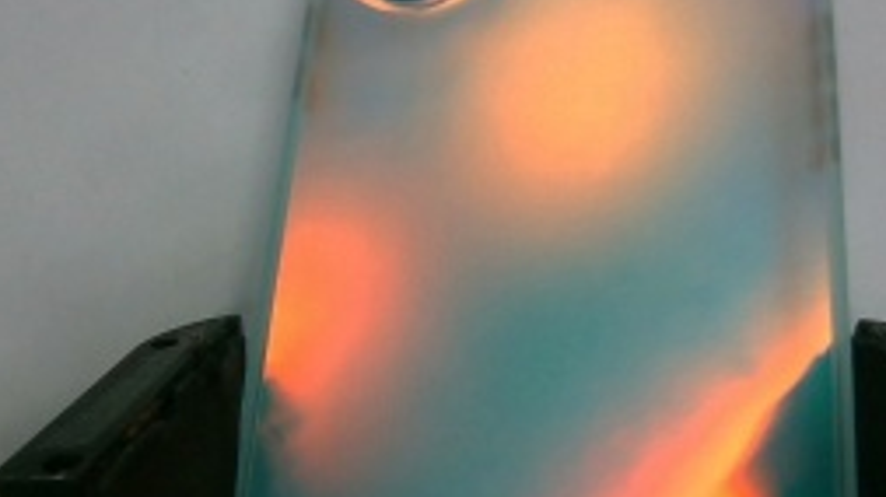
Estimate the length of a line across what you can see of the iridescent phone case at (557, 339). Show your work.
True size ≈ 6.5 cm
Endpoints: (267, 339), (835, 339)
Size in pixels = 835 − 267 = 568 px
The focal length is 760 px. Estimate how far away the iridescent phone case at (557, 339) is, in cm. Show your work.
Depth = focal length × true size / size in pixels = 760 × 6.5 / 568 = 8.7 cm
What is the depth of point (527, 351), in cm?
8.6
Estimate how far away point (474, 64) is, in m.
0.094
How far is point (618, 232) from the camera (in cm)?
9.0
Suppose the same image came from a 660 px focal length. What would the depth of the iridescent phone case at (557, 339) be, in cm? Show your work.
Depth = focal length × true size / size in pixels = 660 × 6.5 / 568 = 7.6 cm
